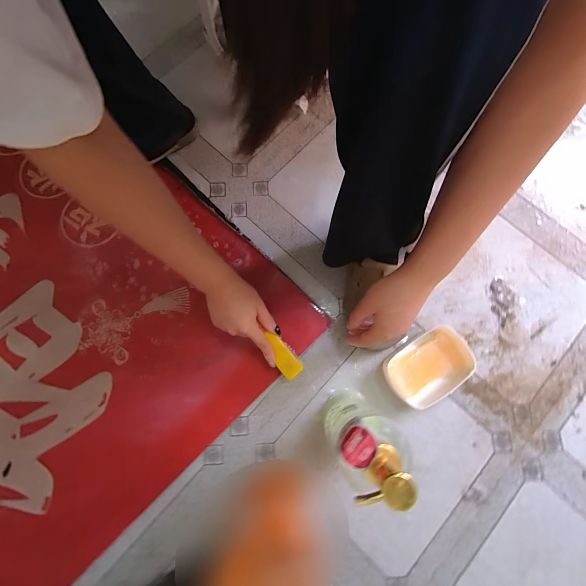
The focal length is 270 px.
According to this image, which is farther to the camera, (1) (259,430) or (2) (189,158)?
(2) (189,158)

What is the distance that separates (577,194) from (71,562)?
3.249 feet

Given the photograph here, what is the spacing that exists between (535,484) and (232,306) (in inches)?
19.86

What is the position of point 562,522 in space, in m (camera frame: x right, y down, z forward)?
(0.381, 0.324, 0.388)

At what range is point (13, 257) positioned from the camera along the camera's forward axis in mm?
462

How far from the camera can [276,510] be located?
392 mm

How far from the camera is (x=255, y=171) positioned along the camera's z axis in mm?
490

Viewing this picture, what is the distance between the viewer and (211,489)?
0.396 metres

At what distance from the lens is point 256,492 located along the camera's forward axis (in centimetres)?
39.7

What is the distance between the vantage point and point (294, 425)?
41.1cm

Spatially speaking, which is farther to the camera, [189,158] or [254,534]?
[189,158]

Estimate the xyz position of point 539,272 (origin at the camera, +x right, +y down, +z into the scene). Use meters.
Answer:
(0.414, -0.035, 0.461)

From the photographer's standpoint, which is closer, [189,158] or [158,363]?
[158,363]

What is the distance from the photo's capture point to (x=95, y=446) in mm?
405

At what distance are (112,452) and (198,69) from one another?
0.691 m

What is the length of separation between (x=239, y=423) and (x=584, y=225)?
66.6cm

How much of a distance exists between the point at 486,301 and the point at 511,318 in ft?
0.144

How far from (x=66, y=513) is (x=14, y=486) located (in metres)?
0.085

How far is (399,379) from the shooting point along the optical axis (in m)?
0.415

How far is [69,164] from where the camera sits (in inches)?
9.28

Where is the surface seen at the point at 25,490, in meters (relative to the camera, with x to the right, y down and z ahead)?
(-0.385, 0.284, 0.395)
